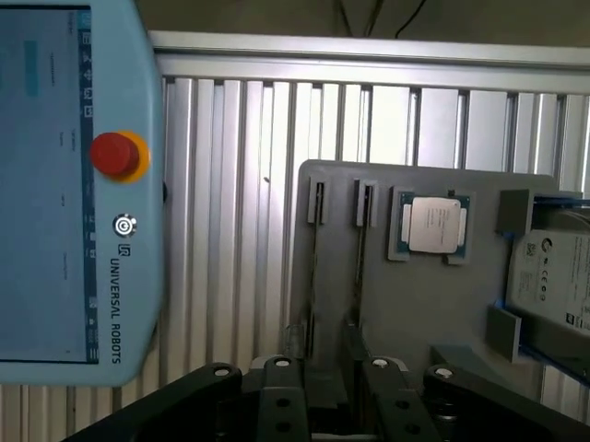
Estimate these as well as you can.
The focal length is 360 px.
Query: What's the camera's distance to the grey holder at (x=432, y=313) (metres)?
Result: The camera sees the grey holder at (x=432, y=313) at a depth of 0.295 metres.
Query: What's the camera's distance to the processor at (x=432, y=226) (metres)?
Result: The camera sees the processor at (x=432, y=226) at a depth of 0.278 metres.
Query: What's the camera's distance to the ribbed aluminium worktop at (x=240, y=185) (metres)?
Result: The camera sees the ribbed aluminium worktop at (x=240, y=185) at a depth of 0.303 metres.
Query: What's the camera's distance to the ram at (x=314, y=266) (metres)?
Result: The camera sees the ram at (x=314, y=266) at a depth of 0.292 metres.
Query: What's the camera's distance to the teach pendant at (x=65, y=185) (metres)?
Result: The camera sees the teach pendant at (x=65, y=185) at a depth of 0.266 metres.
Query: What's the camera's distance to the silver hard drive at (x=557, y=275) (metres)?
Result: The camera sees the silver hard drive at (x=557, y=275) at a depth of 0.234 metres.
